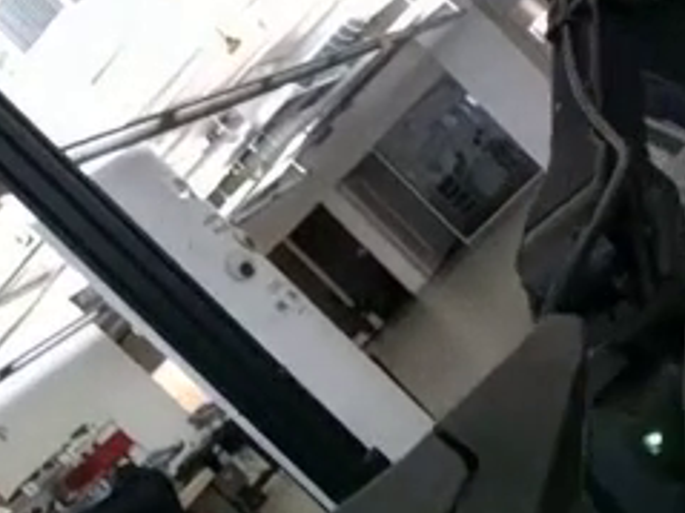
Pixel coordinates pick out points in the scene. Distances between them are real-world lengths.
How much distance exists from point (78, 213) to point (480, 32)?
4.766 m

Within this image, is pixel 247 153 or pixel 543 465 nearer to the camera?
pixel 543 465

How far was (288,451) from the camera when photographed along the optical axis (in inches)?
26.83

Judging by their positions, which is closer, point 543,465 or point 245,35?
point 543,465

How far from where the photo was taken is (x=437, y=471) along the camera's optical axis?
0.227ft

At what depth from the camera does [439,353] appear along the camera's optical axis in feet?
16.118

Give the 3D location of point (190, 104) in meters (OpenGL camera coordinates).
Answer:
(-0.713, 0.748, -4.769)

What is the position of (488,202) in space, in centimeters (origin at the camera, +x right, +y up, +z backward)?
(83.9, 31.0, -528.7)

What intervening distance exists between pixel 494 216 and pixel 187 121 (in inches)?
67.98

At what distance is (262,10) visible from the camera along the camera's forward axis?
16.358 ft

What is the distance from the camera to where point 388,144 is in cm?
530.2

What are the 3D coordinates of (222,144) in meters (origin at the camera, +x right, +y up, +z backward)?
(-0.616, 0.606, -5.223)

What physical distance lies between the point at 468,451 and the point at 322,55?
520.9cm

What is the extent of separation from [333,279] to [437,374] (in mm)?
843

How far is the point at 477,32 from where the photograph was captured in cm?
518.8

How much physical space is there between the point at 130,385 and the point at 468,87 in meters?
2.412

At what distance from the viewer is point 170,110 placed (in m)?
4.752

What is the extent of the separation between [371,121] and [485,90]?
670 millimetres

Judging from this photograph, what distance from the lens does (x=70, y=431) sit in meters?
5.233

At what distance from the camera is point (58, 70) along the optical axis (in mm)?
4065
